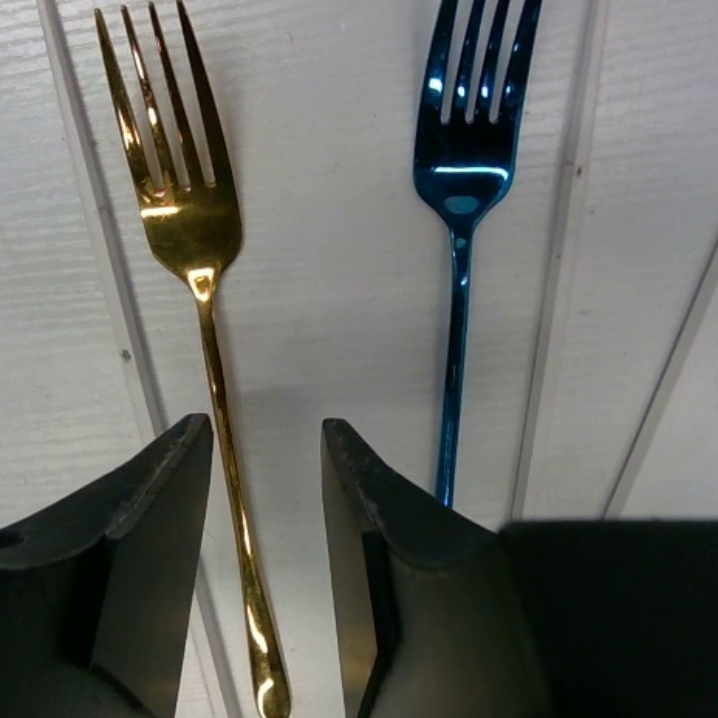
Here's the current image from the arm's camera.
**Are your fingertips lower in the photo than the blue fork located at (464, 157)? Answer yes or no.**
Yes.

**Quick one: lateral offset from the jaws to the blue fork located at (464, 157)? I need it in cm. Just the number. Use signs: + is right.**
+4.6

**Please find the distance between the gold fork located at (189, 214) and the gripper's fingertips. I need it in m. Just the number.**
0.055

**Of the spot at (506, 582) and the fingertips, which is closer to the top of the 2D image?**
The fingertips.

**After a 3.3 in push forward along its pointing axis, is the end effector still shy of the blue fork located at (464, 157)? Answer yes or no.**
No.

